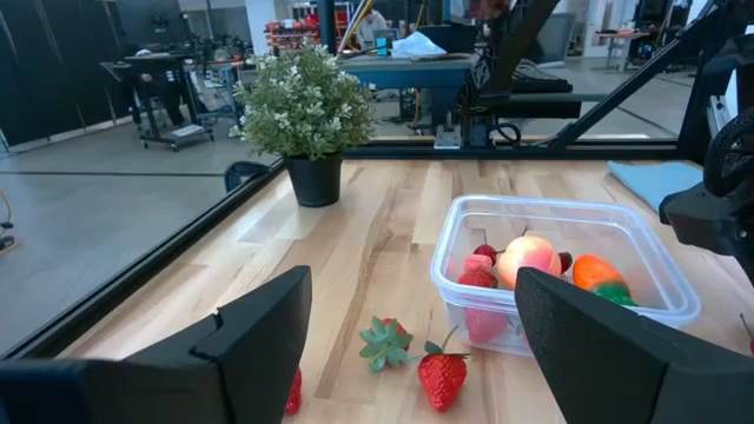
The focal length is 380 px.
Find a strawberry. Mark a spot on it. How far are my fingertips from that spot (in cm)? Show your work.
Where the fingertips would meet: at (415, 282), depth: about 11.0 cm
Strawberry: at (441, 370), depth: about 25.5 cm
Forward = object depth - fingertip depth = 25.5 - 11.0 = 14.5 cm
Right of the fingertips: about 3.1 cm
Down from the fingertips: about 8.4 cm
Total distance = sqrt(forward^2 + right^2 + down^2) = sqrt(14.5^2 + 3.1^2 + 8.4^2) = 17.0 cm
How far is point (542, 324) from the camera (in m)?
0.09
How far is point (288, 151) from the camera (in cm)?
48.9
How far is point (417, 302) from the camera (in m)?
0.36
